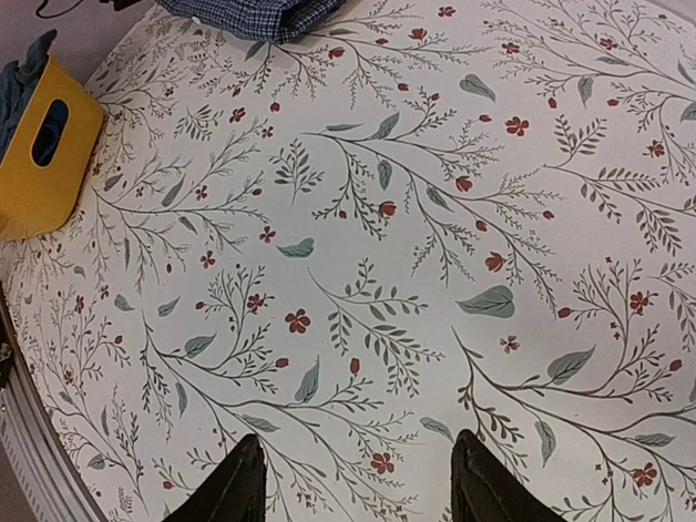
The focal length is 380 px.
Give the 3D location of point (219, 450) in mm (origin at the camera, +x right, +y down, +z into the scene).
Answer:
(-91, 134, 234)

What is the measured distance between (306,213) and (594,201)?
196 millimetres

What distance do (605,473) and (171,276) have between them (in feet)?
1.113

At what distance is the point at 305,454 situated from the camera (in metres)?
0.217

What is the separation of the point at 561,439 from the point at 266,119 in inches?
12.58

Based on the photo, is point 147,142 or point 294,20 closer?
point 294,20

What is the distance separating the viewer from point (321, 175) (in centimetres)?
26.8

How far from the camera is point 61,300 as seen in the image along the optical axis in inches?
13.13

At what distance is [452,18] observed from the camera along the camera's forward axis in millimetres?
277

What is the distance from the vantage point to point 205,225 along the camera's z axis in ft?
0.951

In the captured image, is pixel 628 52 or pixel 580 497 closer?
pixel 580 497

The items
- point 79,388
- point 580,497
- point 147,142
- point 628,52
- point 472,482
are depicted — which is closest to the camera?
point 472,482

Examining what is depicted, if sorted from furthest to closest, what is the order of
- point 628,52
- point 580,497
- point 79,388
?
point 79,388
point 628,52
point 580,497

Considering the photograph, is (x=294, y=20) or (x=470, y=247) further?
(x=294, y=20)

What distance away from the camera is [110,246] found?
32.5 cm

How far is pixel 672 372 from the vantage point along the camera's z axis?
0.161 meters

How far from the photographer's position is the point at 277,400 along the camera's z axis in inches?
9.14

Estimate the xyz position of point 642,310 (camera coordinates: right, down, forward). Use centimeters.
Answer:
(17.6, 3.0, 17.7)

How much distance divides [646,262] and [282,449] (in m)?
0.261

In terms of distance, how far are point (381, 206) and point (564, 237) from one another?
120mm

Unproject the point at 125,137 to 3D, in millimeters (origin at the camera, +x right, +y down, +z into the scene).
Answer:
(-257, -141, 369)

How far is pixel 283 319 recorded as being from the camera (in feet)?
0.808

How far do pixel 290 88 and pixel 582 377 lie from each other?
12.26 inches
